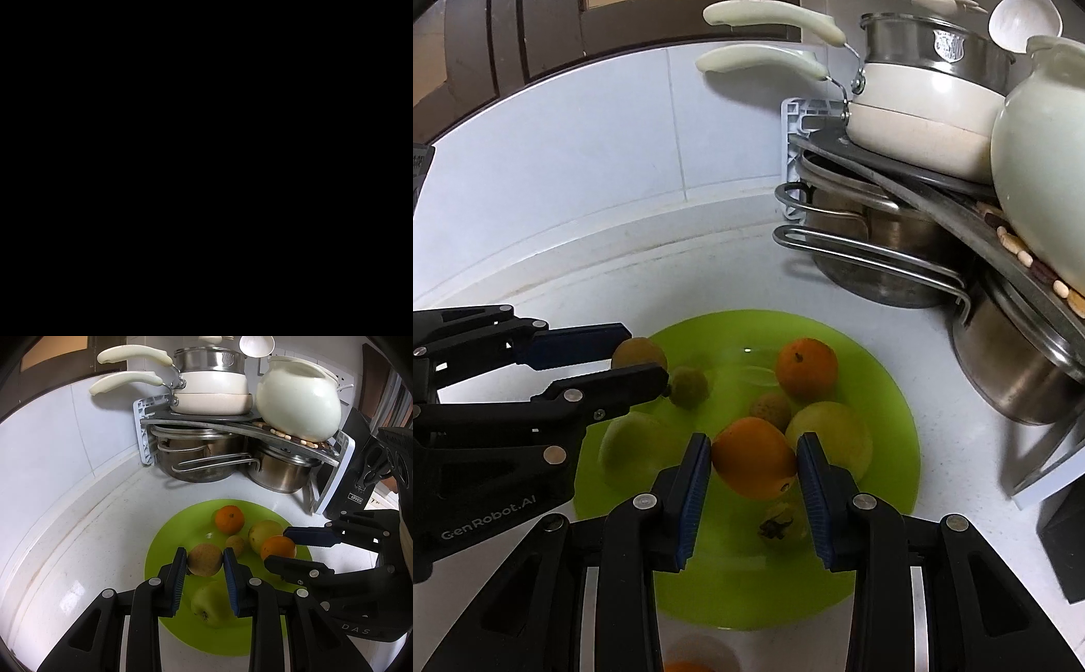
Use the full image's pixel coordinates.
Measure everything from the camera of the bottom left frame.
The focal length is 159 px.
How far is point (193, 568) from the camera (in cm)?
11.3
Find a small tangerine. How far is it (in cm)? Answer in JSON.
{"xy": [230, 518], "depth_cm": 20.4}
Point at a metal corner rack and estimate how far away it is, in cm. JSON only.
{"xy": [232, 422], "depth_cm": 23.1}
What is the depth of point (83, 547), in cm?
20.1
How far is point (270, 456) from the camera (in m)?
0.262
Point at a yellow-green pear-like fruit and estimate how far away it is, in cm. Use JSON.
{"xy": [263, 534], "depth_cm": 17.9}
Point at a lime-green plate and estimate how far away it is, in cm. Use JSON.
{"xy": [165, 540], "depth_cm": 20.3}
